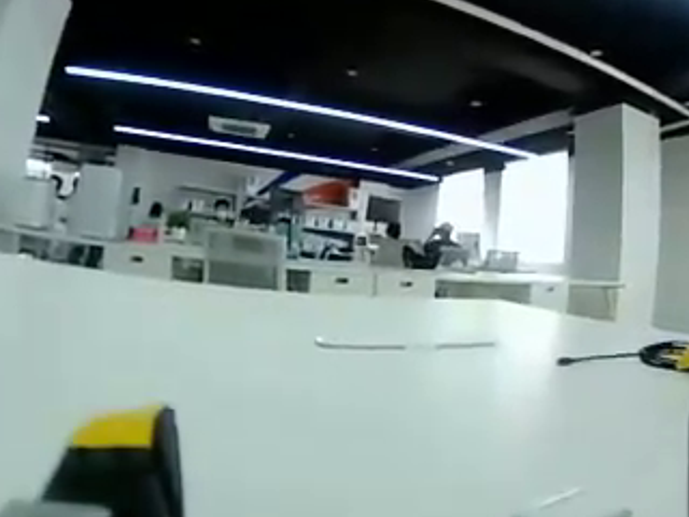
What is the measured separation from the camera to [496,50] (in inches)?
146.47

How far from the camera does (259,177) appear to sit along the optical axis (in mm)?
6400

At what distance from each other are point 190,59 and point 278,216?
101.31 inches

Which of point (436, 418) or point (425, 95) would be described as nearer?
point (436, 418)

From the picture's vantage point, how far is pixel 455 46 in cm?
375.8

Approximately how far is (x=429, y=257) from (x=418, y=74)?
2003 mm

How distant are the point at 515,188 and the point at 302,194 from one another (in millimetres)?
3110

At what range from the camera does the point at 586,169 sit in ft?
14.988

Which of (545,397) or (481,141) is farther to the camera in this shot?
(481,141)

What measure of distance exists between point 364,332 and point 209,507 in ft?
1.824

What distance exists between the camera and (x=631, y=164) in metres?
4.083

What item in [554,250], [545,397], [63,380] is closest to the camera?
[63,380]

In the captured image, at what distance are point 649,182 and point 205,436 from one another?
5.280 meters

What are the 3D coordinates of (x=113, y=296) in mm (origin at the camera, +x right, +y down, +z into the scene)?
(-437, 81, 772)

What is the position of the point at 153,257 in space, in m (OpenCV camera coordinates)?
(-1.063, 0.020, 2.365)

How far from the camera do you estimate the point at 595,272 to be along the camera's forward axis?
4.377 metres

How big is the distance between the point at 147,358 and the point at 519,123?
5869mm

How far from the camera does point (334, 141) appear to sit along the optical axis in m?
6.318

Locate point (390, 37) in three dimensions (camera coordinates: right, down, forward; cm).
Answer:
(37.2, -199.1, 375.5)

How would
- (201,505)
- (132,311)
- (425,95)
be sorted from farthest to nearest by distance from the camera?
1. (425,95)
2. (132,311)
3. (201,505)

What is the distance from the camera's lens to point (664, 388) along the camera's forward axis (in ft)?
1.328

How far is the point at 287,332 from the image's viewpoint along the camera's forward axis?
0.698 metres

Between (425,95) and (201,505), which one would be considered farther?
(425,95)
